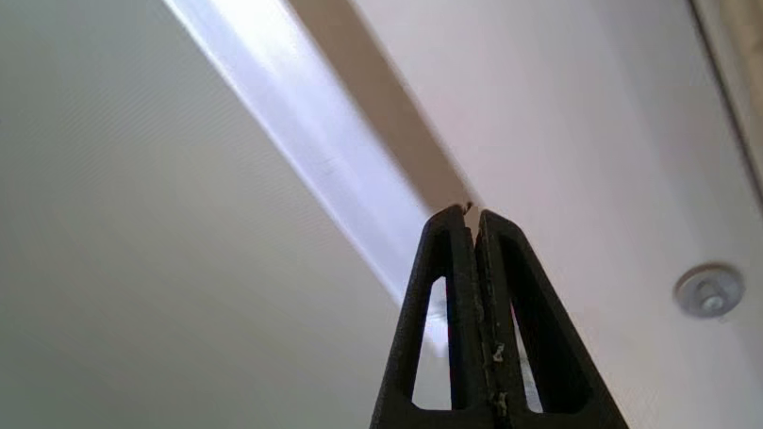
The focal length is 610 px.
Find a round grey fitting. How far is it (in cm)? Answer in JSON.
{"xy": [708, 290], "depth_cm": 50.3}
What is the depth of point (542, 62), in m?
0.415
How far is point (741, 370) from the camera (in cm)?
55.0
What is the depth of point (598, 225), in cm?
48.3
